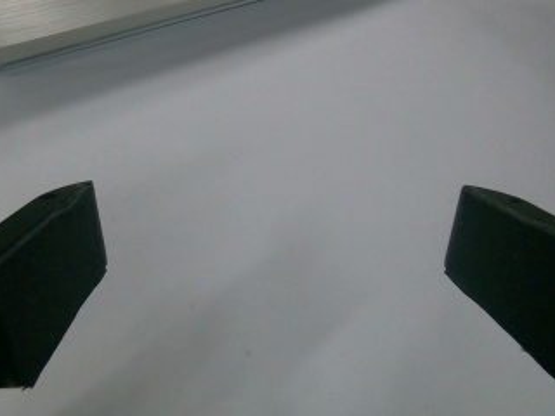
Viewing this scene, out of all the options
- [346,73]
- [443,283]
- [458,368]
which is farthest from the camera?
[346,73]

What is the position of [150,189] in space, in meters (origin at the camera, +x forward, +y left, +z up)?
(0.178, 0.062, 0.009)

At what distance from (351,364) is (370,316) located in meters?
0.023

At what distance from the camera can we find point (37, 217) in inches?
2.82

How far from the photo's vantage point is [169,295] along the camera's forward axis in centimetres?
15.1

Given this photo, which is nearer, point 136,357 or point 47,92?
point 136,357

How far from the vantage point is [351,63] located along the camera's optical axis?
0.275 meters

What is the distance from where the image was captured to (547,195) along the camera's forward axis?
0.778 feet

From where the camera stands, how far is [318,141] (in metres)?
0.221

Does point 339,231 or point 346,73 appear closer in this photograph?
point 339,231

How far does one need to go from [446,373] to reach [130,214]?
151 millimetres

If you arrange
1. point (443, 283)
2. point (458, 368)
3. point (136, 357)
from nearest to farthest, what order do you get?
point (136, 357) < point (458, 368) < point (443, 283)

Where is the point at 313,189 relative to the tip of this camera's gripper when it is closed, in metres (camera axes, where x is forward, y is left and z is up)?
(0.088, -0.017, 0.012)

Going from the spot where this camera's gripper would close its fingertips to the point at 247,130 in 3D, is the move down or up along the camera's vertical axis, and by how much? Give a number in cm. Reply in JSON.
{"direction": "up", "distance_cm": 4.6}

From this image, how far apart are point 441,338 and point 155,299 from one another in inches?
4.83

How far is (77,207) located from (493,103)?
0.294 metres

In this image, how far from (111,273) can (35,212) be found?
8.4 centimetres

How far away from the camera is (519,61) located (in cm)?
32.6

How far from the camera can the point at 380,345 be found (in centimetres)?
15.9

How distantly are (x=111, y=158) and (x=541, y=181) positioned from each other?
25.3 centimetres

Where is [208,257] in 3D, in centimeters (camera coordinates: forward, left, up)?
(16.4, 3.0, -2.2)

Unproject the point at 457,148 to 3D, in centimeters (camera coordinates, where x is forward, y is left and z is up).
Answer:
(24.4, -11.2, 3.7)

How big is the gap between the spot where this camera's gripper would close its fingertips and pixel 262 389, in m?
0.071

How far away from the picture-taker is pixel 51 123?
0.187 m

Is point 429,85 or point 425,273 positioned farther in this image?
point 429,85

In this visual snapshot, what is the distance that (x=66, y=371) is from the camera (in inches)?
4.99

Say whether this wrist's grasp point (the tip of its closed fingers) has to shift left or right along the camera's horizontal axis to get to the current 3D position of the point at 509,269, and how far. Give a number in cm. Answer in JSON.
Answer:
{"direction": "right", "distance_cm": 3.9}
